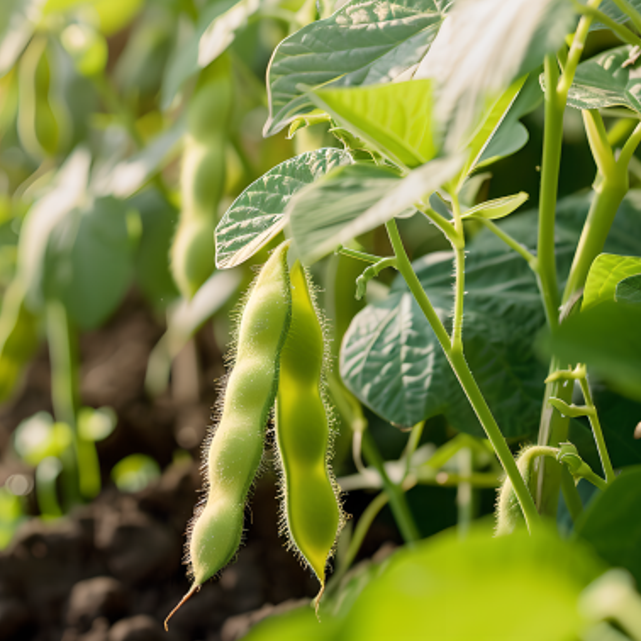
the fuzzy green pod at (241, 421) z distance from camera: 19.4 centimetres
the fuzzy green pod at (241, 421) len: 6.7 centimetres
